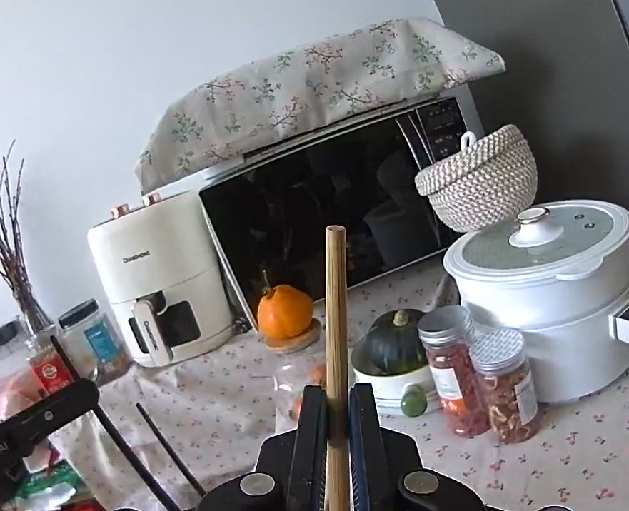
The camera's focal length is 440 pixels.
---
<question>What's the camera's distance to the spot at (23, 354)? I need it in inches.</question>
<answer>I'd say 39 inches.</answer>
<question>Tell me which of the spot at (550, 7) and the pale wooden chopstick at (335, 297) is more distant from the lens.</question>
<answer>The spot at (550, 7), by depth.</answer>
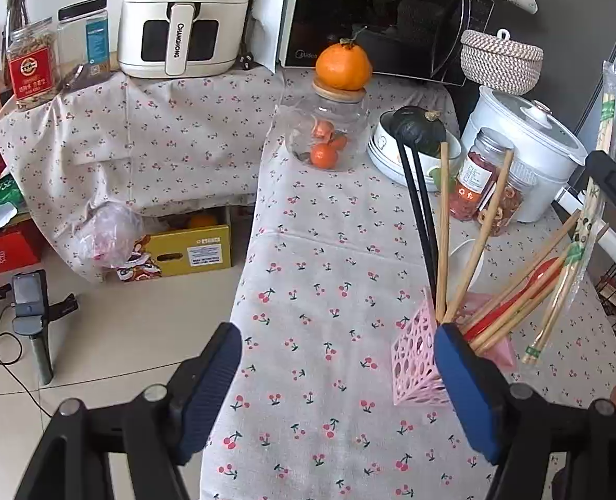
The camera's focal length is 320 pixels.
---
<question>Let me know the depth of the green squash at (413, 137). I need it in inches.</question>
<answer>It's 18 inches away.</answer>
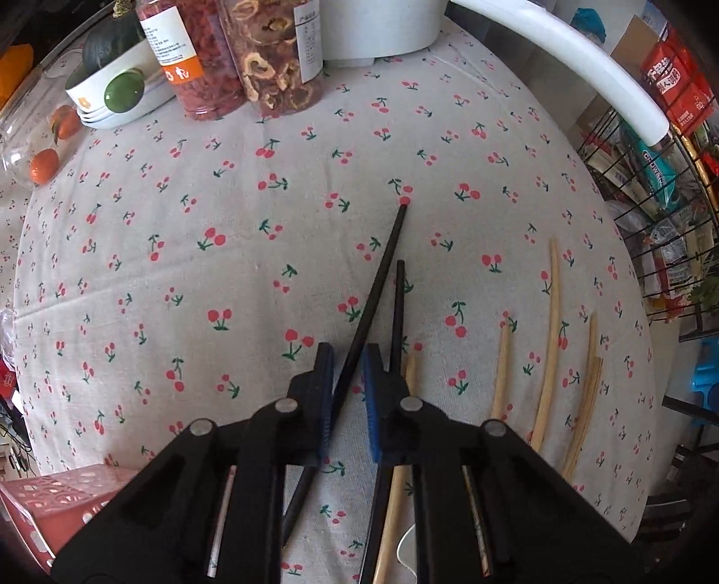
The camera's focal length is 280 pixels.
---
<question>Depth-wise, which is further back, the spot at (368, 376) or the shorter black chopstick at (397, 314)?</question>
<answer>It would be the shorter black chopstick at (397, 314).</answer>
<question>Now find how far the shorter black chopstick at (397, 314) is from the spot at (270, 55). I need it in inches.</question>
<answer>About 6 inches, straight-line.</answer>
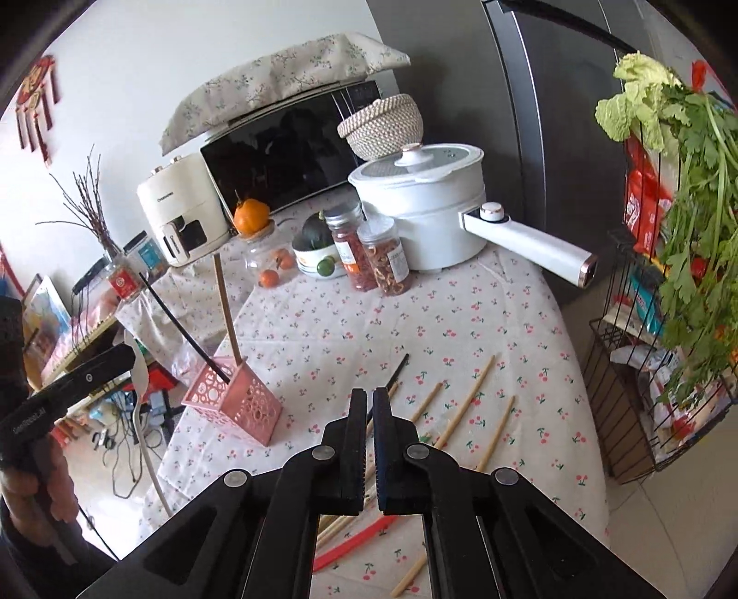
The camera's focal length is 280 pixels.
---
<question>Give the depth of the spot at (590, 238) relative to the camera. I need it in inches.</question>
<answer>Around 22 inches.</answer>
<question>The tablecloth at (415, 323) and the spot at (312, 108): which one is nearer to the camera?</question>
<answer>I'd say the tablecloth at (415, 323).</answer>
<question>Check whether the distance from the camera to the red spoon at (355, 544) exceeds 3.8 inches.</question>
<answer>yep</answer>
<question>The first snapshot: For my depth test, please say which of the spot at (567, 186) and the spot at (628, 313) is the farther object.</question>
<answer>The spot at (567, 186).</answer>
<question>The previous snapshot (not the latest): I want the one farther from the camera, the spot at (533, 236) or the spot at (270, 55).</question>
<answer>The spot at (533, 236) is further.</answer>
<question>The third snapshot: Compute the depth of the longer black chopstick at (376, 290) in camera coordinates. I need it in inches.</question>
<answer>It's about 5 inches away.</answer>
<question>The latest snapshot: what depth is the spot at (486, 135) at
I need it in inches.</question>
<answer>20 inches or so.</answer>
